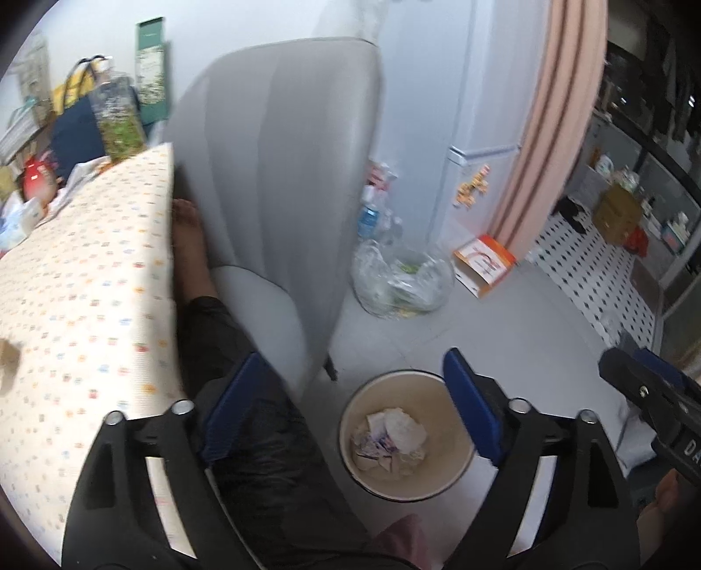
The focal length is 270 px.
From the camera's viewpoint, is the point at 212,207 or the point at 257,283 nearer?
the point at 212,207

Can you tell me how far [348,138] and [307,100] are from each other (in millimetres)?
121

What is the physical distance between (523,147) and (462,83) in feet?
1.635

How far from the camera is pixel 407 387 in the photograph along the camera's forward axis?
50.2 cm

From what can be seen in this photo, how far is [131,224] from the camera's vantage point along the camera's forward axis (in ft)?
0.731

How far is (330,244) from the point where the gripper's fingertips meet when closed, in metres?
0.187

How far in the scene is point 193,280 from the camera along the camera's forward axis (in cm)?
43.4

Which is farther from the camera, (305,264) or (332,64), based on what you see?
(305,264)

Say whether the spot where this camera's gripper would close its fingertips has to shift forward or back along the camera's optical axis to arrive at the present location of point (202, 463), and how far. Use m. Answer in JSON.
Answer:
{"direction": "back", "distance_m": 0.078}

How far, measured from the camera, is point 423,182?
2.900 ft

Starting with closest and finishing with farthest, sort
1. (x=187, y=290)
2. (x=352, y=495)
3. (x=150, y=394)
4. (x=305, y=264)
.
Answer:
(x=150, y=394) → (x=305, y=264) → (x=187, y=290) → (x=352, y=495)

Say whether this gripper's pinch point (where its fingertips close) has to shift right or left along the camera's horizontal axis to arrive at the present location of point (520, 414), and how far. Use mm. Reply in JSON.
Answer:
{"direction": "right", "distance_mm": 54}

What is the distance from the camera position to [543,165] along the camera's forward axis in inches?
31.73

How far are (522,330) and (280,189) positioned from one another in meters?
1.092

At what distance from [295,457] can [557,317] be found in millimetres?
1313

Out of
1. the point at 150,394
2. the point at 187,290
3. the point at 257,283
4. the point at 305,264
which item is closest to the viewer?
the point at 150,394

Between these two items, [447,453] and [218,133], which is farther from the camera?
[447,453]

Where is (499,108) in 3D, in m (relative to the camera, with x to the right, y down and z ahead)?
(0.466, -0.534, 0.618)

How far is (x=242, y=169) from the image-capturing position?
1.404 ft

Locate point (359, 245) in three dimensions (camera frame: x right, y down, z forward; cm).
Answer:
(3.4, -12.0, 92.4)

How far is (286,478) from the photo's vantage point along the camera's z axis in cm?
22.1

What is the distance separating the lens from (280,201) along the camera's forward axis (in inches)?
15.94

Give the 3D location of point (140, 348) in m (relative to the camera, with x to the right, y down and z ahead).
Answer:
(-0.147, 0.048, 0.143)

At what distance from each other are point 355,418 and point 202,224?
0.511 m

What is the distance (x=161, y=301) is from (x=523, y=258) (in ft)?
4.597

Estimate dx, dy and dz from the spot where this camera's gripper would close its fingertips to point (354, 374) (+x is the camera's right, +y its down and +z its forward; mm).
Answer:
(16, 278, 736)

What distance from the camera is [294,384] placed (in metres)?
0.416
